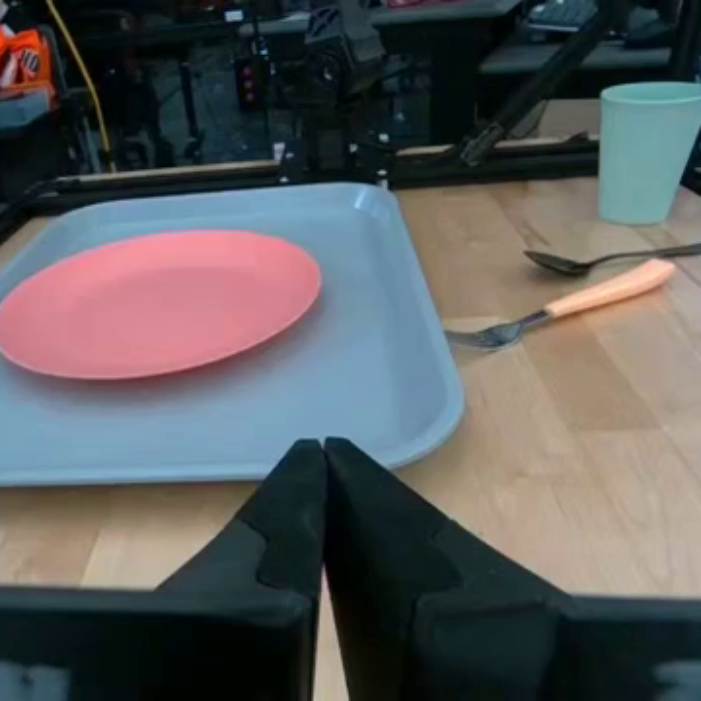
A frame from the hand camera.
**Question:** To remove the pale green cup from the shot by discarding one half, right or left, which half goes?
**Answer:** Right.

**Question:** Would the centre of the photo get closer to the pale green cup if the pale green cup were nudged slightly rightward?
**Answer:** No.

